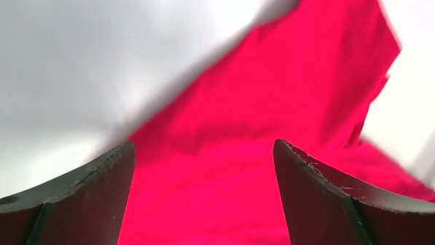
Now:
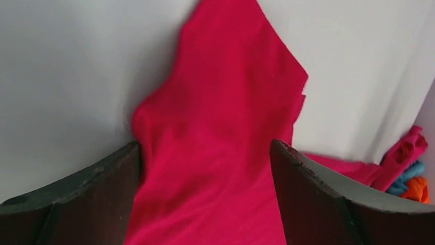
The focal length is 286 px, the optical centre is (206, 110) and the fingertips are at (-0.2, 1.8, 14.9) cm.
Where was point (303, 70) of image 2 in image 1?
[396, 45]
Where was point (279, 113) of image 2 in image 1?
[363, 84]
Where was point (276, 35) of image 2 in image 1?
[379, 5]
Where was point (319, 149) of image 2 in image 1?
[384, 147]
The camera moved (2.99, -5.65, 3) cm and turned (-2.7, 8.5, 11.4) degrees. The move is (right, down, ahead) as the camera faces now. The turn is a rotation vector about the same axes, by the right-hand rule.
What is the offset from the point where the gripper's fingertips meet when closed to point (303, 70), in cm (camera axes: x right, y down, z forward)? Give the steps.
Same point in image 1: (396, 45)
Lens distortion: small
With the camera's turn undone = (396, 45) rotated by (2.7, -8.5, -11.4) degrees = (326, 6)
Parallax in y = 6 - 70 = -64 px
Pixels from centre = 6 - 110 = -104 px
Depth = (focal length * move down - pixels from centre * move ahead) / parallax = (286 * (-5.65) - (-104) * 3) / (-64) = (-1615.9 - (-312)) / (-64) = -1303.9 / (-64) = 20.4 cm
Right of the camera = (x - centre x) * depth / focal length = (303 - 206) * 20.4 / 286 = 6.9 cm
Down from the camera = (y - centre y) * depth / focal length = (70 - 110) * 20.4 / 286 = -2.9 cm
From the fingertips = (right, down, depth) - fingertips = (6.9, -2.9, 20.4) - (-0.2, 1.8, 14.9) = (7.1, -4.7, 5.5) cm
Between the fingers? no
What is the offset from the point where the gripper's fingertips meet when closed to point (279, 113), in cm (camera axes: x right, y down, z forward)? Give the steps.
Same point in image 1: (363, 84)
Lens distortion: small
With the camera's turn undone = (363, 84) rotated by (2.7, -8.5, -11.4) degrees = (304, 48)
Parallax in y = 48 - 113 = -65 px
Pixels from centre = 48 - 110 = -62 px
Depth = (focal length * move down - pixels from centre * move ahead) / parallax = (286 * (-5.65) - (-62) * 3) / (-65) = (-1615.9 - (-186)) / (-65) = -1429.9 / (-65) = 22.0 cm
Right of the camera = (x - centre x) * depth / focal length = (279 - 206) * 22.0 / 286 = 5.6 cm
Down from the camera = (y - centre y) * depth / focal length = (113 - 110) * 22.0 / 286 = 0.2 cm
From the fingertips = (right, down, depth) - fingertips = (5.6, 0.2, 22.0) - (-0.2, 1.8, 14.9) = (5.8, -1.6, 7.1) cm
Between the fingers? no
